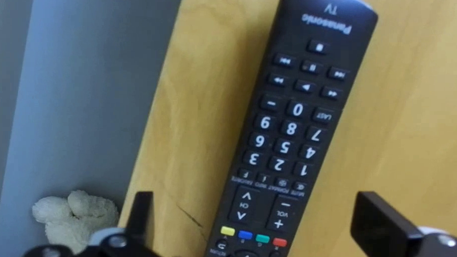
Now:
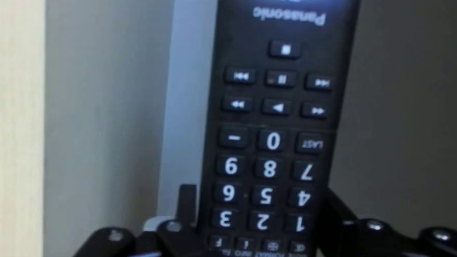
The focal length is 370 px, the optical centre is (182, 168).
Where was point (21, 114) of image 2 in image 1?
out of view
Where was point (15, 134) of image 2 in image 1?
out of view
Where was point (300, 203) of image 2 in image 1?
moved
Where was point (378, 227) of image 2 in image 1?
on the gripper
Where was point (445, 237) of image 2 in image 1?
on the gripper
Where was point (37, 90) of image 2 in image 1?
out of view
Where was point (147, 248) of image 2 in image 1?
on the gripper
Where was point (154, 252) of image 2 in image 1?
on the gripper
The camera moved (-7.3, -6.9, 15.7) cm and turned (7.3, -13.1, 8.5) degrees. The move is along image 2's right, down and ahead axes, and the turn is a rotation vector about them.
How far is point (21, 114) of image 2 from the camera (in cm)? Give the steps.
Match in image 1: out of view, so can't triangulate
Depth ~ 13.0 cm
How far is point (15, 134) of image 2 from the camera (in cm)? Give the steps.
Match in image 1: out of view, so can't triangulate
Depth ~ 13.2 cm
